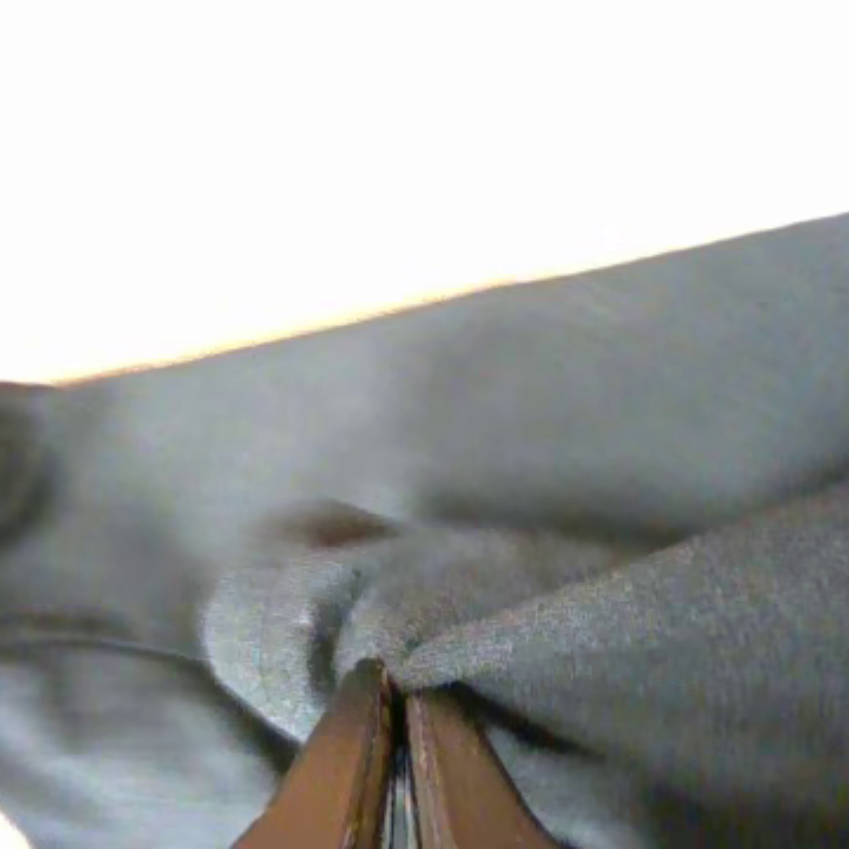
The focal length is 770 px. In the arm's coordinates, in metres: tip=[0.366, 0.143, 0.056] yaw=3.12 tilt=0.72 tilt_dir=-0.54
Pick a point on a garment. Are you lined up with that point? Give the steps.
Garment: at (762, 569)
Spot straight below the gripper: (610, 576)
Gap right in the image ≈ 0.029 m
Gap up in the image ≈ 0.008 m
Image right, in the arm's axes = (cos(yaw), sin(yaw)) = (cos(3.12), sin(3.12)) = (-1.000, 0.022)
Image up, in the arm's axes = (-sin(yaw), cos(yaw)) = (-0.022, -1.000)
Move = gap right · image right + gap up · image up = 0.029 · (-1.000, 0.022) + 0.008 · (-0.022, -1.000) = (-0.029, -0.007) m
New position = tip + move = (0.366, 0.143) + (-0.029, -0.007) = (0.337, 0.136) m
Length of the move = √((-0.029)² + (-0.007)²) = 0.030 m
Lined up (within 0.02 m)? 0.030 ≥ 0.02, so no
